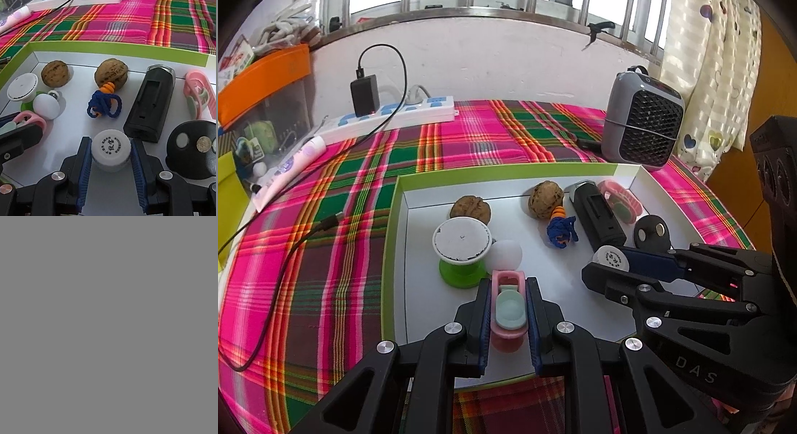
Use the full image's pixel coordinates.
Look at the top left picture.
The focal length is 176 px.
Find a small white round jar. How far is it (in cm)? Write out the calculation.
Location: (111, 149)
Edges: (94, 160), (127, 137)
Apparent size = sqrt((127 - 94)^2 + (160 - 137)^2) = 40 px
True size: about 2.6 cm
Distance from the camera = focal length * true size / apparent size = 176 * 2.6 / 40 = 11.4 cm
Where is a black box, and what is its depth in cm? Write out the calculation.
Location: (150, 104)
Edges: (136, 97), (168, 108)
Apparent size = sqrt((168 - 136)^2 + (108 - 97)^2) = 34 px
True size: about 2.6 cm
Distance from the camera = focal length * true size / apparent size = 176 * 2.6 / 34 = 13.5 cm
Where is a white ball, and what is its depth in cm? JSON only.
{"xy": [46, 107], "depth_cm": 14.3}
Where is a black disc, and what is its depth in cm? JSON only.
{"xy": [199, 149], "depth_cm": 9.7}
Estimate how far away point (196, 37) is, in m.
0.207
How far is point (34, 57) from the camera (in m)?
0.205
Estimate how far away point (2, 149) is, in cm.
9.6
